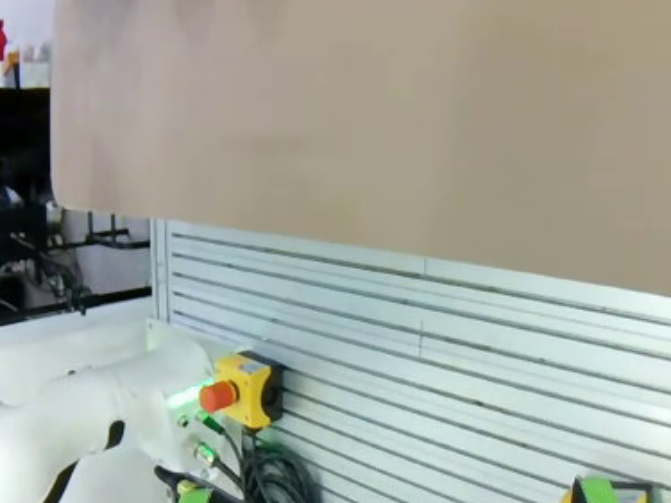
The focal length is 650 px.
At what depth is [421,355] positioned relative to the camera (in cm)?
68.3

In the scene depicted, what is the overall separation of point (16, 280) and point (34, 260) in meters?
0.24

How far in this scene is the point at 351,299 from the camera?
0.74m

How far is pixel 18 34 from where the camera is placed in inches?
126.07

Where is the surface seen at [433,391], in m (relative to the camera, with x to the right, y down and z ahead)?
(0.104, 0.148, 0.676)

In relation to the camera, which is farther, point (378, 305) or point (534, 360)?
point (378, 305)

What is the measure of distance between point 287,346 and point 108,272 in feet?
6.88

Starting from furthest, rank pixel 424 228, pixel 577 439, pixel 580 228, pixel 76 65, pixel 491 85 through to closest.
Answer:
pixel 76 65
pixel 577 439
pixel 424 228
pixel 491 85
pixel 580 228

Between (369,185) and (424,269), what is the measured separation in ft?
0.56

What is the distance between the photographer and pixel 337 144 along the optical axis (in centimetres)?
54.7

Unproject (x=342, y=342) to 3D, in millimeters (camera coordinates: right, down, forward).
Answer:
(8, 107, 762)

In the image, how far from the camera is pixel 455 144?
469 millimetres

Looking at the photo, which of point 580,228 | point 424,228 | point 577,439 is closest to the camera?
point 580,228

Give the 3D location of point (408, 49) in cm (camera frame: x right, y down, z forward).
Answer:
(5.5, -15.8, 48.7)

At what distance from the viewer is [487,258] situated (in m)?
0.46

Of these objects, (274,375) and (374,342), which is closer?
(374,342)

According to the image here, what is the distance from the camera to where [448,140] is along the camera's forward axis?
473mm

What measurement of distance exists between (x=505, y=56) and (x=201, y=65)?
351 millimetres

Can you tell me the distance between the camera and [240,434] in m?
0.88

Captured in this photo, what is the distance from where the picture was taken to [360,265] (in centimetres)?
72.8

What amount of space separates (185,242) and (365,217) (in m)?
0.49

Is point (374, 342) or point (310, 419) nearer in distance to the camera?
point (374, 342)

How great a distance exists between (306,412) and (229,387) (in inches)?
4.11
